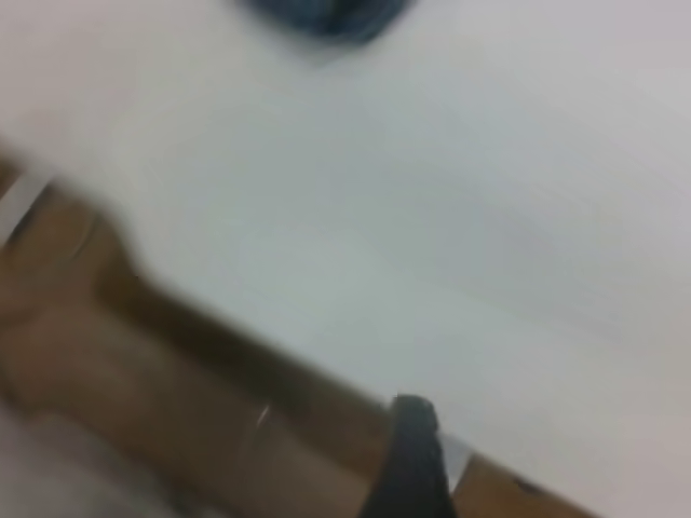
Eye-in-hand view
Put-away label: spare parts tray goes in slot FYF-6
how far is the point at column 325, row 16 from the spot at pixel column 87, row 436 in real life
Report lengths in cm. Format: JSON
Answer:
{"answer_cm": 30.0}
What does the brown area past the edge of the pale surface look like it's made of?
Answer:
Possibly wood, but it's too blurred to be sure.
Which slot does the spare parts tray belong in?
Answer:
The spare parts tray belongs in slot FYF-6.
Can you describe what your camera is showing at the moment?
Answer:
A broad, pale surface like a tabletop fills most of the view, with its edge running diagonally across the lower left. A dark object sits partly out of frame at the top, and another dark shape, possibly part of my gripper, pokes up from the bottom. Beyond the edge there is a brownish area that is too blurred to make out clearly.
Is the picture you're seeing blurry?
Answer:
Yes, it's quite blurry.
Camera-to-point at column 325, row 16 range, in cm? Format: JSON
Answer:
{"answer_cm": 43.8}
